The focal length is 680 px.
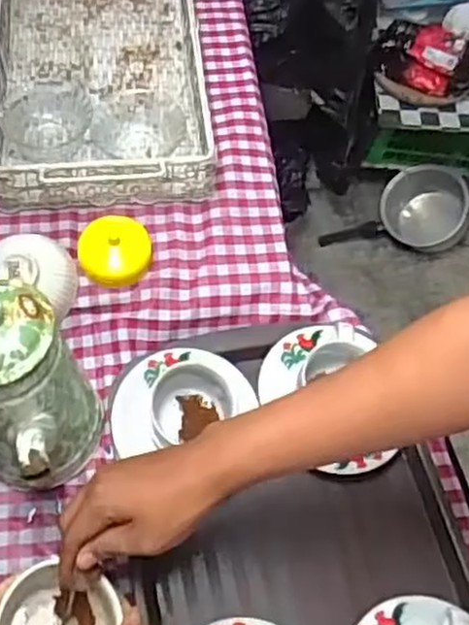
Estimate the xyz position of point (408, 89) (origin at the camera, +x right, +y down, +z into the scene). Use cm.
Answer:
(35.0, -45.5, 138.0)

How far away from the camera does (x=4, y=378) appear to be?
1.697 feet

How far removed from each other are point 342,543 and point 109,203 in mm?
427

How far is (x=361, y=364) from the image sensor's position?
49.4cm

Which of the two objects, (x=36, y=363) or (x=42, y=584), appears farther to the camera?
(x=42, y=584)

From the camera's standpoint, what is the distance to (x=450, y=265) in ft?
5.676

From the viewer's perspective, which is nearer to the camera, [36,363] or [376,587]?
[36,363]

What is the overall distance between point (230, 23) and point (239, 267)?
0.397m

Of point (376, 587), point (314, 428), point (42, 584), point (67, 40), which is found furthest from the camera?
point (67, 40)

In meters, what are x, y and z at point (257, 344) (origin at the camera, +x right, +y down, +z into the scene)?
(0.023, 0.031, 0.755)

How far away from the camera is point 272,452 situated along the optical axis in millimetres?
497

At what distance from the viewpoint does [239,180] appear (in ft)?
2.642

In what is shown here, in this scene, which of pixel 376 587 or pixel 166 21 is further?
pixel 166 21

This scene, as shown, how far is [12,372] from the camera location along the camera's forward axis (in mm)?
519

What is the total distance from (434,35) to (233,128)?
744 mm

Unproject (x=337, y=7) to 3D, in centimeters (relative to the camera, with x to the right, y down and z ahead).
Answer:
(18.0, -53.2, 114.8)

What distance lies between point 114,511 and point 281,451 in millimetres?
127

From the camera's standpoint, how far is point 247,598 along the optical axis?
695 mm

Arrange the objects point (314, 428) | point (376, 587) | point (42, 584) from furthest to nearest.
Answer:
point (376, 587) → point (42, 584) → point (314, 428)

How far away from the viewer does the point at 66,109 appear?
82.0cm

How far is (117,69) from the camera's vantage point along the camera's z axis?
2.842 feet

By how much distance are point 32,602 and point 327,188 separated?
1346 mm

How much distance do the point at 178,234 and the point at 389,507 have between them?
0.347 meters
